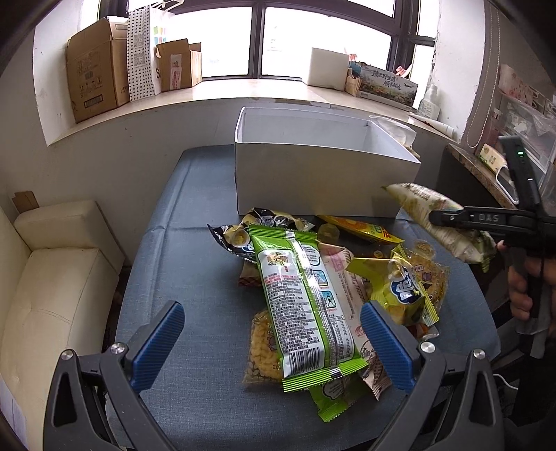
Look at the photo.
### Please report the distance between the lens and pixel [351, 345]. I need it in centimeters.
Estimated at 15.5 cm.

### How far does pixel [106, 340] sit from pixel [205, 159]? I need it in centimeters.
It's about 79.1 cm.

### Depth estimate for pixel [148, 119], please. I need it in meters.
That's 0.410 m.

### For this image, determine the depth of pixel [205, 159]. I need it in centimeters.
45.2 cm or so.

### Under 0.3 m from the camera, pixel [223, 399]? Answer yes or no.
yes

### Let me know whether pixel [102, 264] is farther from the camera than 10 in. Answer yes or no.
yes

